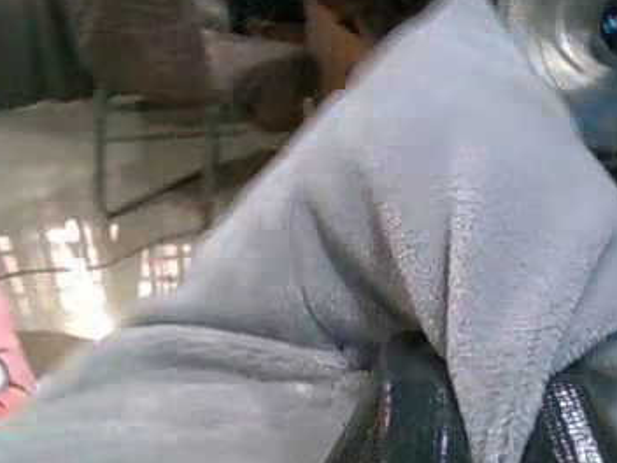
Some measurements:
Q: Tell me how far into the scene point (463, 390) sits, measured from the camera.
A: The distance from the camera to point (463, 390) is 7.0 cm.
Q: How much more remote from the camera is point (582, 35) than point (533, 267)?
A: Along the optical axis, point (582, 35) is offset behind point (533, 267) by 101.8 cm.
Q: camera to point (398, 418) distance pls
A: Relative to the camera, point (398, 418) sits at a depth of 6.5 cm.
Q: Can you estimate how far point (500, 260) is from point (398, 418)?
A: Going straight from point (398, 418) to point (500, 260) covers 2.6 cm.
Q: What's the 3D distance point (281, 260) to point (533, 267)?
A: Measured in 3D, the distance from point (281, 260) to point (533, 267) is 5.4 cm.
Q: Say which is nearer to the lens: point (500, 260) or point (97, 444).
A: In this photo, of point (500, 260) and point (97, 444), the one closer to the camera is point (500, 260).
